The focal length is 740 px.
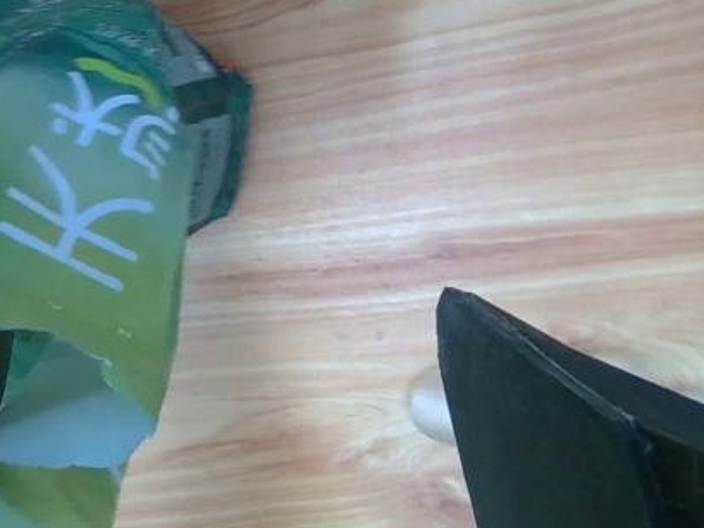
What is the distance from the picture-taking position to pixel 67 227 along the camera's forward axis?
0.152 m

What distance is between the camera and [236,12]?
0.301 metres

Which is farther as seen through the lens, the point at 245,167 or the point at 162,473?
the point at 162,473

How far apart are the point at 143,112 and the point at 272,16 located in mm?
137

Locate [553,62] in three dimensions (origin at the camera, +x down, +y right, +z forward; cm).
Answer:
(-8.3, 8.1, 31.8)

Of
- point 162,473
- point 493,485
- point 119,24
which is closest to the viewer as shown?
point 493,485

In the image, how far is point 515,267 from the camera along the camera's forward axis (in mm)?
354

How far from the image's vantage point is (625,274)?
14.09 inches

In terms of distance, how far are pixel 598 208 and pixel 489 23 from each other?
96 mm

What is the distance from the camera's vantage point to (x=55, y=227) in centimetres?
15.1

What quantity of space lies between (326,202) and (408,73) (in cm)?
6.7

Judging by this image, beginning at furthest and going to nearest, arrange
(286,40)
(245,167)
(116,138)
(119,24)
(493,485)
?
(245,167)
(286,40)
(119,24)
(116,138)
(493,485)

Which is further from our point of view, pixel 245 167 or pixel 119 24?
pixel 245 167

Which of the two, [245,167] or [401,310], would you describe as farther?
[401,310]

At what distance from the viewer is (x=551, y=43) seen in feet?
1.032

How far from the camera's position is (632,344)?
14.67 inches

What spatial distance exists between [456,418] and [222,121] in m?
0.186

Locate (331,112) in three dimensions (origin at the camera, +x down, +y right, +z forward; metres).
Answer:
(-0.066, -0.010, 0.320)

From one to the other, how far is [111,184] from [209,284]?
0.616ft

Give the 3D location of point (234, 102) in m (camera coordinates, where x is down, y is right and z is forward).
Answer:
(-0.068, -0.050, 0.306)

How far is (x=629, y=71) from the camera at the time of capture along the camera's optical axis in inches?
12.64

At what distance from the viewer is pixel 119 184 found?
167 millimetres
